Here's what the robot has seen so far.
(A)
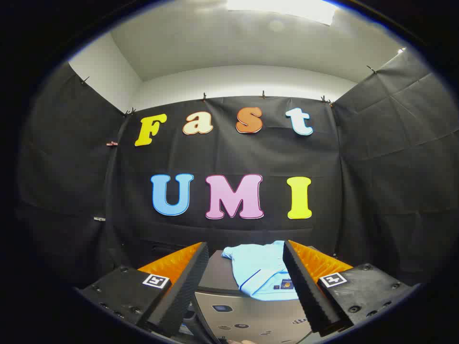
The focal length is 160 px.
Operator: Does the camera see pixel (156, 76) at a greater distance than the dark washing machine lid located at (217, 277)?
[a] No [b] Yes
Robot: [b]
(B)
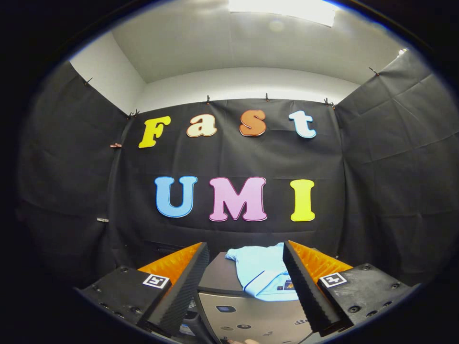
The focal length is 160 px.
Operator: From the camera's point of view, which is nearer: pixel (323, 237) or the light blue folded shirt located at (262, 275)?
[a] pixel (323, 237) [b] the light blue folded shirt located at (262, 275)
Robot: [b]
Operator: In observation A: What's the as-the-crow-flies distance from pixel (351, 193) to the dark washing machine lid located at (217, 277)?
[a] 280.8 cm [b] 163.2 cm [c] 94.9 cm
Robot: [c]
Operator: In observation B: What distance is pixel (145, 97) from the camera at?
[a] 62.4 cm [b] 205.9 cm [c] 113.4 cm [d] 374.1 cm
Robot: [b]
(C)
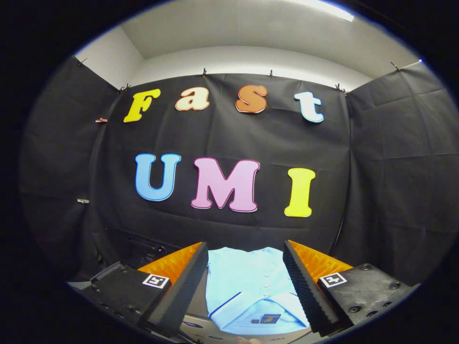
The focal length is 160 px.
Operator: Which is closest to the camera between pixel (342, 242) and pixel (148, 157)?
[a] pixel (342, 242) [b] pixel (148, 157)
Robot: [a]
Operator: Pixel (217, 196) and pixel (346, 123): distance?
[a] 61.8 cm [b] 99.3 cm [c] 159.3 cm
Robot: [b]
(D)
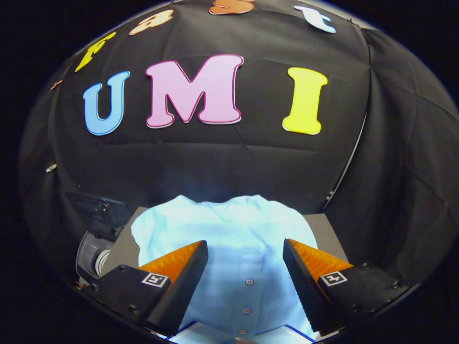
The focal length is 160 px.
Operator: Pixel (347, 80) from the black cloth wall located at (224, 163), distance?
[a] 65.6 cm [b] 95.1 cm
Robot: [a]
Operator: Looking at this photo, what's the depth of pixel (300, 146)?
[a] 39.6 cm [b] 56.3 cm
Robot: [b]
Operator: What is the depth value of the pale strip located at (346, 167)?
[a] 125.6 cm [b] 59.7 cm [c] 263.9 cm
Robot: [b]
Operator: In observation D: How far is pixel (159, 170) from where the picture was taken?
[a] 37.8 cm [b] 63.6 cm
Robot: [b]
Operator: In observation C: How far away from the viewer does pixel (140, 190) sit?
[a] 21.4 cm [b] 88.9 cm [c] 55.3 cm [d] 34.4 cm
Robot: [b]
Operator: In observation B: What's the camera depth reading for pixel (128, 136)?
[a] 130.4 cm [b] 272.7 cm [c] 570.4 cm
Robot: [a]
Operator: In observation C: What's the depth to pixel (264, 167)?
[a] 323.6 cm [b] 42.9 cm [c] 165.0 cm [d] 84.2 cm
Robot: [d]
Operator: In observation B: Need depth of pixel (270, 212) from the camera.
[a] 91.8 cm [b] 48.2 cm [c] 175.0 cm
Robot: [a]
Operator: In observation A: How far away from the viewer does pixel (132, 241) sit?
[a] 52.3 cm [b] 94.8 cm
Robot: [b]
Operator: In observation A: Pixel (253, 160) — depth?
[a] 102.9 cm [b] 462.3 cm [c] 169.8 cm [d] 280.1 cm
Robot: [a]
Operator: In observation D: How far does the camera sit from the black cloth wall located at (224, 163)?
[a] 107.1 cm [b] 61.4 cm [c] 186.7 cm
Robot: [b]
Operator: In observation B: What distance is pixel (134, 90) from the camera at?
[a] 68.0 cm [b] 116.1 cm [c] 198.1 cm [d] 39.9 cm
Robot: [c]
